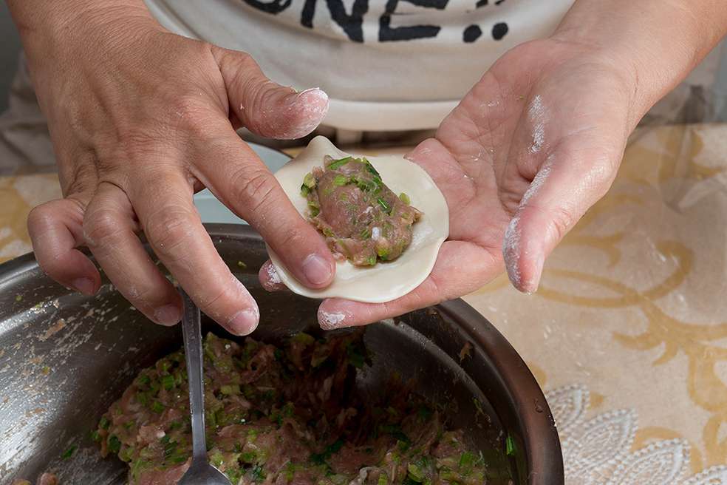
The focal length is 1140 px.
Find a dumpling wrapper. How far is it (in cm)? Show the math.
Location: (383, 272)
Endpoints: (289, 161), (428, 275)
Size in the image = √((428 − 289)² + (275 − 161)²) = 180 px
Physical size ≈ 9.1 cm
Depth = focal length × physical size / size in the image = 1140 × 9.1 / 180 = 57.6 cm
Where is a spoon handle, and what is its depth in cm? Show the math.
Location: (195, 375)
Endpoints: (183, 291), (199, 458)
Size in the image = √((199 − 183)² + (458 − 291)²) = 168 px
Physical size ≈ 8.1 cm
Depth = focal length × physical size / size in the image = 1140 × 8.1 / 168 = 55.0 cm
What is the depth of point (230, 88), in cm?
54.6
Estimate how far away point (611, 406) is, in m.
0.619
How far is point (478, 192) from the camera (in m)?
0.593
